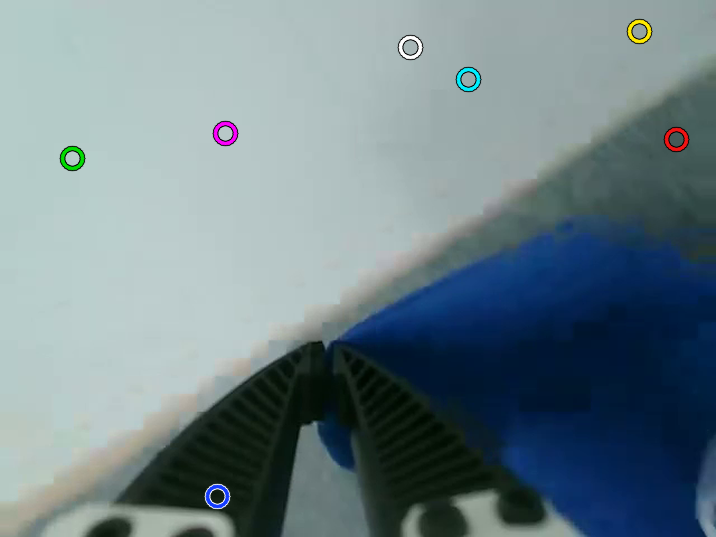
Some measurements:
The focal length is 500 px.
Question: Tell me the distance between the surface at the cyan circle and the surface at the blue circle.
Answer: Approx. 29.4 cm

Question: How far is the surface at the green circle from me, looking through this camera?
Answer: Approx. 30.4 cm

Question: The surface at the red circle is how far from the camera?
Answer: Approx. 28.7 cm

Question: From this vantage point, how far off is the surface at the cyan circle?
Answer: Approx. 31.4 cm

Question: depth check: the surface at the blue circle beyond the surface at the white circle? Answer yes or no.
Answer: No

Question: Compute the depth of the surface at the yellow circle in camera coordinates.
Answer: Approx. 31.5 cm

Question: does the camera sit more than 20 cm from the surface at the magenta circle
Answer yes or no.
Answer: Yes

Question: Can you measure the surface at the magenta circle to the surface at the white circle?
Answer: Approx. 11.9 cm

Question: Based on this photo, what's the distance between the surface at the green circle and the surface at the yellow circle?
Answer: Approx. 35.7 cm

